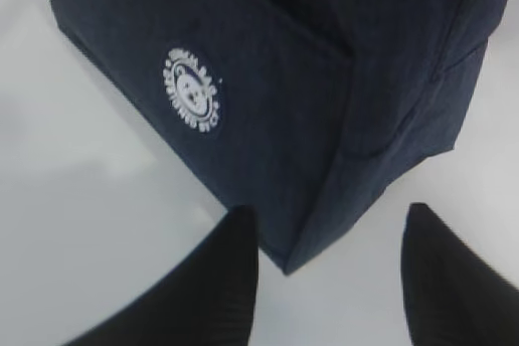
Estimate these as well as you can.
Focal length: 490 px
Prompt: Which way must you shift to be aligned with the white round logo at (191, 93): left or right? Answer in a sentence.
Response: The white round logo at (191, 93) is positioned to the gripper's left.

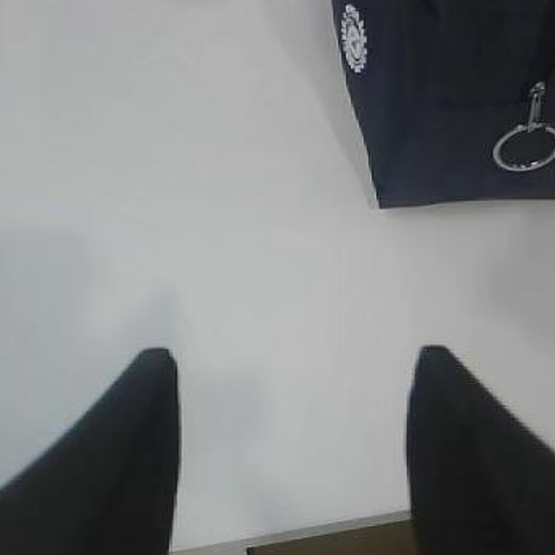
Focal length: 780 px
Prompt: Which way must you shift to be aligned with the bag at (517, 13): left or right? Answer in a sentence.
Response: The bag at (517, 13) is positioned to the gripper's right.

